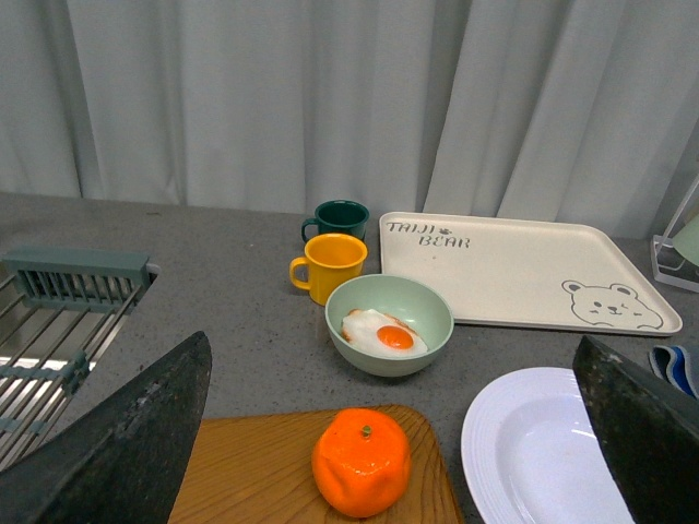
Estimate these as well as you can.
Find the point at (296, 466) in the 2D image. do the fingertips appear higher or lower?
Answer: Higher.
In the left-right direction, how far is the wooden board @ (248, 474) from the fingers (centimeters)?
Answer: Left by 9.0cm.
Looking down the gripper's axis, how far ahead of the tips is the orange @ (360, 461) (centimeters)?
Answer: 11.8cm.
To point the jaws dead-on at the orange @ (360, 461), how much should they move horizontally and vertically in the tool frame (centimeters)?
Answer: Left by 0.2cm, down by 20.3cm.
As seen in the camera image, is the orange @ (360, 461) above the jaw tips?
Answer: No.
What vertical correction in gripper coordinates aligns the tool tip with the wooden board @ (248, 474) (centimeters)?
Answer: Down by 24.9cm.
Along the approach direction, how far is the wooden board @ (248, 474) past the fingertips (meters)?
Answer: 0.139m.
